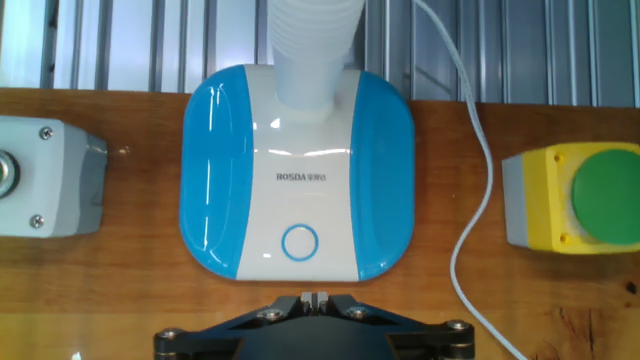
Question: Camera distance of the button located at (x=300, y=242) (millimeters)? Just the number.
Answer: 314

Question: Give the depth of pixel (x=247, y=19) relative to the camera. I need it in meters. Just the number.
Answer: 0.379

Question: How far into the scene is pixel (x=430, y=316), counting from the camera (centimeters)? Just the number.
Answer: 34.7

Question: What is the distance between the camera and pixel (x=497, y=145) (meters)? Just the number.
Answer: 0.378

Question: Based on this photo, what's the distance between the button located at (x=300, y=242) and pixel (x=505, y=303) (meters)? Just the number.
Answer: 0.172

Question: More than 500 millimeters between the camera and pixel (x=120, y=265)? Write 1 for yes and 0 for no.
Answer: 0

